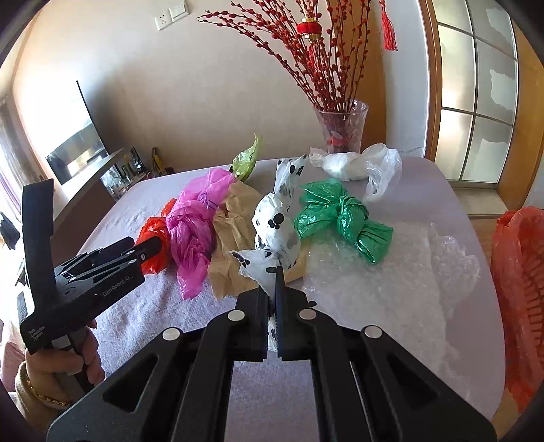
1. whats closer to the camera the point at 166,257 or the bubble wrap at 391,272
The bubble wrap at 391,272 is nearer.
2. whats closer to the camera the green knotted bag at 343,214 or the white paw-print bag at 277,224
The white paw-print bag is nearer.
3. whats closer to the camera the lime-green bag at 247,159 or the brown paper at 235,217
The brown paper is nearer.
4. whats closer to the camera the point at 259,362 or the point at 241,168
The point at 259,362 is nearer.
